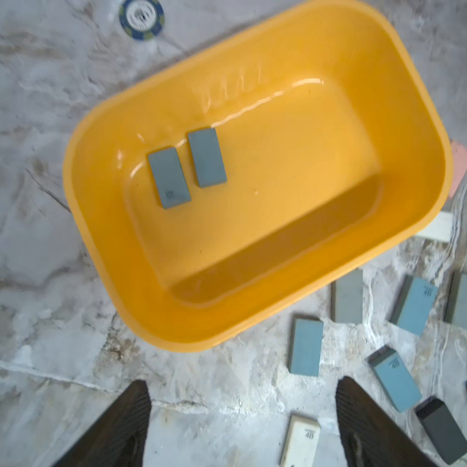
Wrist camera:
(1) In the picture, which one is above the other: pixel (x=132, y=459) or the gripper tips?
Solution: The gripper tips
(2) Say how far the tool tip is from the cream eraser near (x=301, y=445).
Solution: Approx. 0.171 m
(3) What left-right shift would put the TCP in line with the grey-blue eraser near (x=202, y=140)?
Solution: Left by 0.035 m
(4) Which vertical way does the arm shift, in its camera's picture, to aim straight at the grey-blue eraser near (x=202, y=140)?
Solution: Up
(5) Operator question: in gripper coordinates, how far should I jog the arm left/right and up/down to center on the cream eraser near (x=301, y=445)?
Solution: Right by 0.048 m, then down by 0.152 m
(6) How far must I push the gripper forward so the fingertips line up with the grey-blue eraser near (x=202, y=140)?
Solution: Approx. 0.172 m
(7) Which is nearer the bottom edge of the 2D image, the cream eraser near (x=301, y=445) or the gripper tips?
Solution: The cream eraser near (x=301, y=445)
